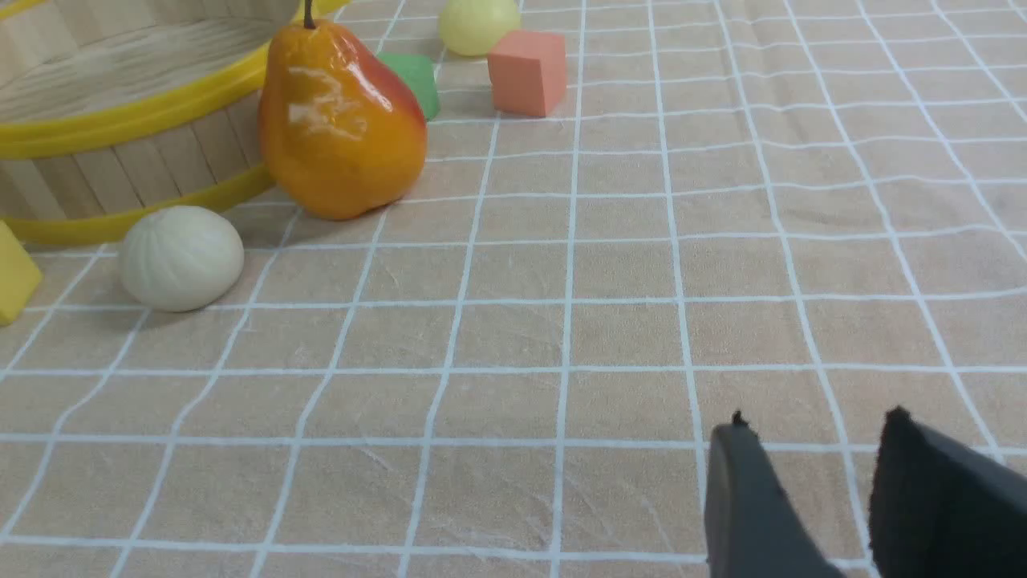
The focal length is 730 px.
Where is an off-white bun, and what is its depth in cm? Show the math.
Pixel: (181, 256)
Endpoints: (181, 205), (181, 311)
Span in pixels = 311 - 205 = 106 px
Real span: about 4.9 cm
Depth = focal length * real span / span in pixels = 730 * 4.9 / 106 = 33.7 cm
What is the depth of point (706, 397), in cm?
27.7
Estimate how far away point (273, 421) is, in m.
0.290
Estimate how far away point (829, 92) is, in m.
0.428
